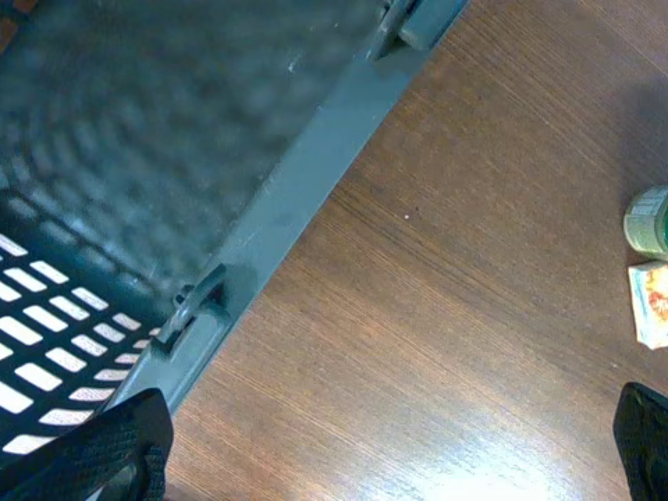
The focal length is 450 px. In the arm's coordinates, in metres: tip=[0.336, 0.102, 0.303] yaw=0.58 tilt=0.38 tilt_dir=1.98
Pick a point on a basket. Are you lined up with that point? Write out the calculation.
Basket: pixel (116, 166)
Spot straight below the gripper: (371, 261)
Offset right in the picture ~ -0.206 m
Offset up in the picture ~ 0.079 m
Picture right, in the arm's axes = (cos(yaw), sin(yaw)) = (cos(0.58), sin(0.58)) = (0.836, 0.548)
Picture up, in the arm's axes = (-sin(yaw), cos(yaw)) = (-0.548, 0.836)
Move = offset right * picture right + offset up * picture up = -0.206 * (0.836, 0.548) + 0.079 * (-0.548, 0.836) = (-0.216, -0.047) m
Goal = tip + move = (0.336, 0.102) + (-0.216, -0.047) = (0.120, 0.055) m
Length of the move = sqrt((-0.216)**2 + (-0.047)**2) = 0.221 m
Lined up (within 0.02 m)? 0.221 >= 0.02, so no
